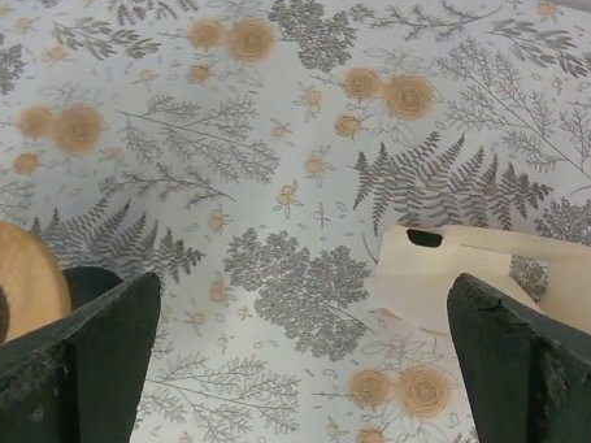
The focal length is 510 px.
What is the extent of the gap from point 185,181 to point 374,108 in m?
0.17

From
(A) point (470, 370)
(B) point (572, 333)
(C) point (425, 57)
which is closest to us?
(B) point (572, 333)

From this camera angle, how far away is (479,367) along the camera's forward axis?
0.12 metres

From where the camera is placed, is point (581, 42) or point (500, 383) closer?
point (500, 383)

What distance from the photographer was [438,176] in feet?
1.35

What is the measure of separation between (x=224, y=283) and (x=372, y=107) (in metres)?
0.19

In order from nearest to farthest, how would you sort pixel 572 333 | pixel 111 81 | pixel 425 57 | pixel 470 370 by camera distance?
pixel 572 333, pixel 470 370, pixel 425 57, pixel 111 81

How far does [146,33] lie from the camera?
464 millimetres

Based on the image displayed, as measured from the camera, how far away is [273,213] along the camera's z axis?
0.42 meters

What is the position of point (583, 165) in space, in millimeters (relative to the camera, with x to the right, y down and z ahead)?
(232, -45, 401)

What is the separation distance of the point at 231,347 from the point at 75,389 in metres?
0.32

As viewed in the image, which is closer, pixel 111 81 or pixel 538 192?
pixel 538 192

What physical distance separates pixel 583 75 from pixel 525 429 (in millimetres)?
403

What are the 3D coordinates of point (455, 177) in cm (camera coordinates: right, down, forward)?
(13.0, -3.6, 41.1)

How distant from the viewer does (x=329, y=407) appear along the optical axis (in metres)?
0.39

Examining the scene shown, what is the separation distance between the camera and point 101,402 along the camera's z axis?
0.11 m

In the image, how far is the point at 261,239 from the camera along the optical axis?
0.42 metres

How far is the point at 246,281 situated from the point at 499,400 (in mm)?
319

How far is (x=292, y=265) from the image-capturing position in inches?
16.33

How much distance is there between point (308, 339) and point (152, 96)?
250 mm

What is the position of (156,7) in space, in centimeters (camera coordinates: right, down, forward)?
(-12.6, -19.5, 46.7)

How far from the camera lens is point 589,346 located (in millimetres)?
89

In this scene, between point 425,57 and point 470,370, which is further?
point 425,57
